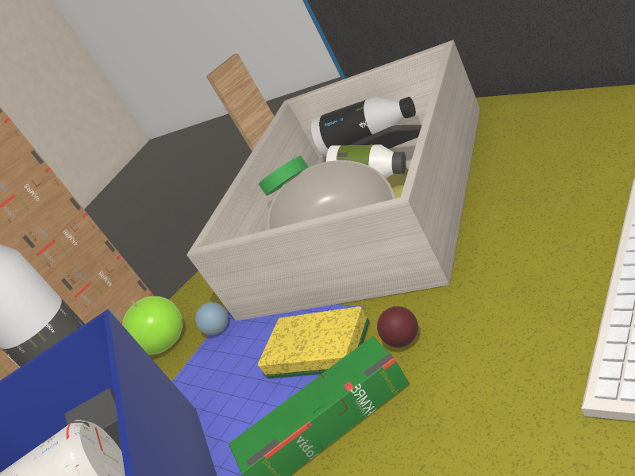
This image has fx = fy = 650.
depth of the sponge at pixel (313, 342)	71.2 centimetres.
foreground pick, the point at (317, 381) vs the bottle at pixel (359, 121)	The point at (317, 381).
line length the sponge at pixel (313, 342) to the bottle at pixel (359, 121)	39.8 centimetres.
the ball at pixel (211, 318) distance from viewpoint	83.5 centimetres.
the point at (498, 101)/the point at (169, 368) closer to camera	The point at (169, 368).
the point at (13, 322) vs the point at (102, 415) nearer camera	The point at (102, 415).
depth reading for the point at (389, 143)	98.1 centimetres.
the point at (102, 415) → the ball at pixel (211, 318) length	24.2 centimetres.
